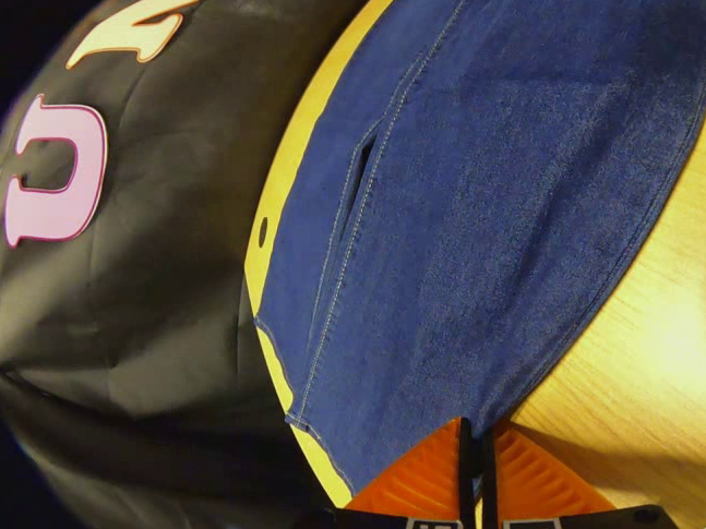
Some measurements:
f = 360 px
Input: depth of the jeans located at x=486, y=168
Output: roughly 124 mm
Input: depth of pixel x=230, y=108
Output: roughly 522 mm
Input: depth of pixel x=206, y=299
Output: roughly 673 mm
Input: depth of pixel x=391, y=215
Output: roughly 180 mm
